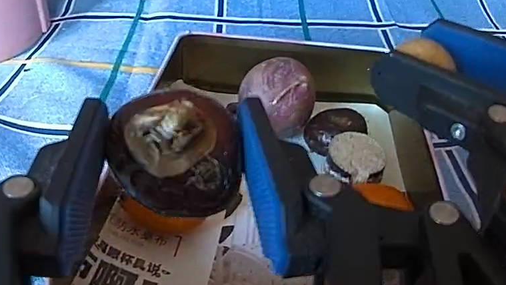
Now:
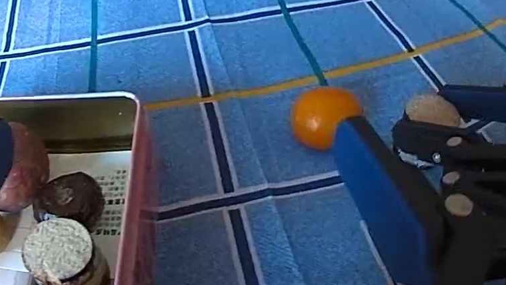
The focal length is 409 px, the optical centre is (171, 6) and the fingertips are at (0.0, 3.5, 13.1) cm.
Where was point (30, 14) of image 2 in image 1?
out of view
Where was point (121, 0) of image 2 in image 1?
out of view
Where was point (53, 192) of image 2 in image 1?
[327, 120]
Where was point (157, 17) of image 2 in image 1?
[353, 15]
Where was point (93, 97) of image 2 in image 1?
[362, 52]
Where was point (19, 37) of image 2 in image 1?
[231, 7]
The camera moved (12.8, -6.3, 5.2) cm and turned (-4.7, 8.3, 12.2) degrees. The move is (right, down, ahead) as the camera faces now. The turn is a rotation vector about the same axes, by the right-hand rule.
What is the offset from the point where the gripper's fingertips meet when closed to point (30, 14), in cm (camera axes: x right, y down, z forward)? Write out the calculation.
Match in image 1: out of view, so can't triangulate
Depth ≈ 35.0 cm
Right of the camera ≈ -12.6 cm
Down from the camera ≈ 0.7 cm
From the fingertips = (right, down, depth) − fingertips = (-12.6, 0.7, 35.0) − (0.0, 3.5, 13.1) = (-12.6, -2.8, 21.9) cm
Is that point where the fingertips would close? no
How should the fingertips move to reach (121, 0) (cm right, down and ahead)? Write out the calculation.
Match in image 1: out of view, so can't triangulate
Depth ≈ 34.9 cm
Right of the camera = (x − centre x) × depth / focal length = (121 − 171) × 34.9 / 409 = -4.3 cm
Down from the camera = (y − centre y) × depth / focal length = (0 − 6) × 34.9 / 409 = -0.5 cm
From the fingertips = (right, down, depth) − fingertips = (-4.3, -0.5, 34.9) − (0.0, 3.5, 13.1) = (-4.3, -4.0, 21.8) cm
Is that point where the fingertips would close? no
